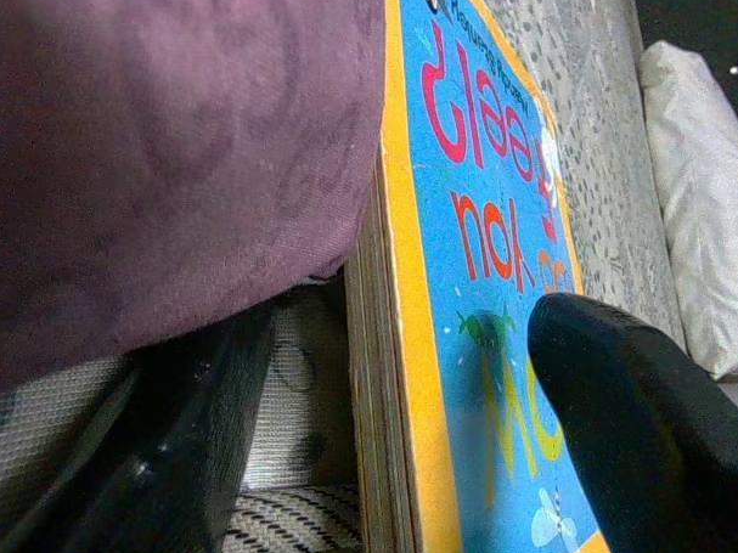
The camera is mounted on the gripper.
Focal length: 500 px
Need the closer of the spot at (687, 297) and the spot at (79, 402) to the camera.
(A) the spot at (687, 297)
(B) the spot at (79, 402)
(B) the spot at (79, 402)
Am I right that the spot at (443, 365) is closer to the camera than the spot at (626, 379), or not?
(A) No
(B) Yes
(A) No
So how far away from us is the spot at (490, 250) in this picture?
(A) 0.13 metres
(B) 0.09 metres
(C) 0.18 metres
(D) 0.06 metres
(A) 0.13 metres
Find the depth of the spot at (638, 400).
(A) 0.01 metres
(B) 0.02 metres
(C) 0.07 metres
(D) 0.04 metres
(C) 0.07 metres
